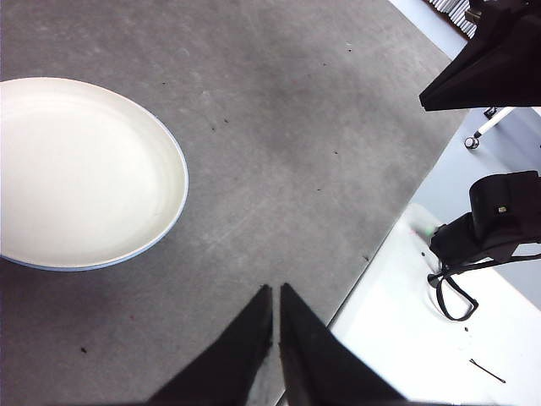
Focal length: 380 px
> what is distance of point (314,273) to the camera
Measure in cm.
The depth is 43.7 cm.
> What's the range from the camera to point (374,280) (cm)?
Close to 47.0 cm.
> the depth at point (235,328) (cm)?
It's roughly 9.1 cm from the lens.
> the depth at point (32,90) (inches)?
About 13.4 in.
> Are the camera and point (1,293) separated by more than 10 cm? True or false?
True
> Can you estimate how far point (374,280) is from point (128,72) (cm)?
~38.8 cm
